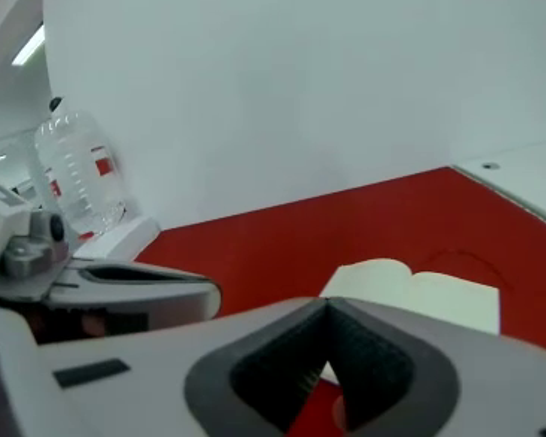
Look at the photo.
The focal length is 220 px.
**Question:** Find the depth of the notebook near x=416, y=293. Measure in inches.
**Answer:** 12.4 in.

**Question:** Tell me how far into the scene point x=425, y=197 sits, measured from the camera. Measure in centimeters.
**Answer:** 54.5 cm.

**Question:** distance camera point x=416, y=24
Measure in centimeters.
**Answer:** 46.1 cm.

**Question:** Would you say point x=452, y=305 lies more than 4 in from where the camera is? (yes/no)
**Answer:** Yes.

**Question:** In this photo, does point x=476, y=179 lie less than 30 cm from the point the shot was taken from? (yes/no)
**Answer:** No.

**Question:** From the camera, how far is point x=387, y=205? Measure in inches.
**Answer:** 23.1 in.

